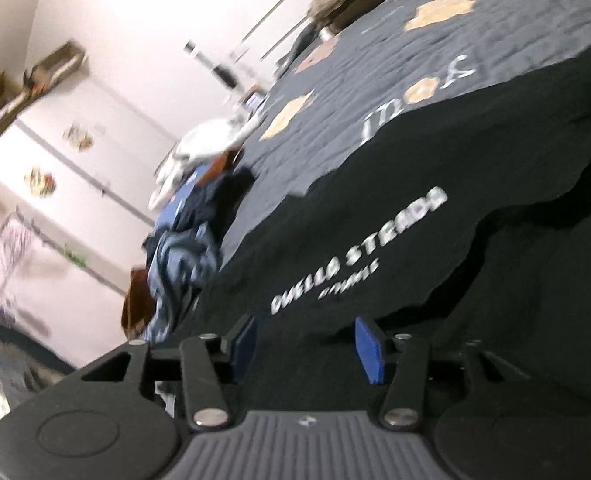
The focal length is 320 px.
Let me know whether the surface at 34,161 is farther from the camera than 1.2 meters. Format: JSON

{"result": true}

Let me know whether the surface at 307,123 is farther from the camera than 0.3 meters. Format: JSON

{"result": true}

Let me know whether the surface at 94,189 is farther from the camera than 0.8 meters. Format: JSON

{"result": true}

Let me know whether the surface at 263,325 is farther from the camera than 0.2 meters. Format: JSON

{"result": true}

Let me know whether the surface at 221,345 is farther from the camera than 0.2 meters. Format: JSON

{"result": false}

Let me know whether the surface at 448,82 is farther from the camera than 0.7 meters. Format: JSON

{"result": false}

